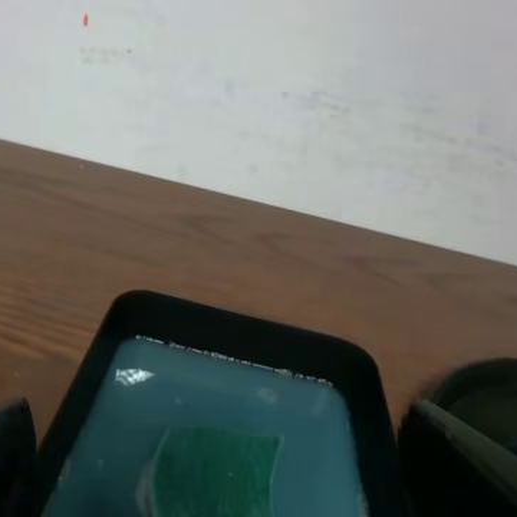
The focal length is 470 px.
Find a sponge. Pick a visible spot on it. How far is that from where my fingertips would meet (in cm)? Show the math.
Where the fingertips would meet: at (214, 424), depth: about 9.5 cm
Sponge: at (213, 464), depth: about 26.6 cm
Forward = object depth - fingertip depth = 26.6 - 9.5 = 17.1 cm
Right of the fingertips: about -0.2 cm
Down from the fingertips: about 8.4 cm
Straight-line distance = sqrt(forward^2 + right^2 + down^2) = sqrt(17.1^2 + (-0.2)^2 + 8.4^2) = 19.1 cm
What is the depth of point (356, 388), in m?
0.321
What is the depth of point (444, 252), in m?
0.631
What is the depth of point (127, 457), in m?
0.257
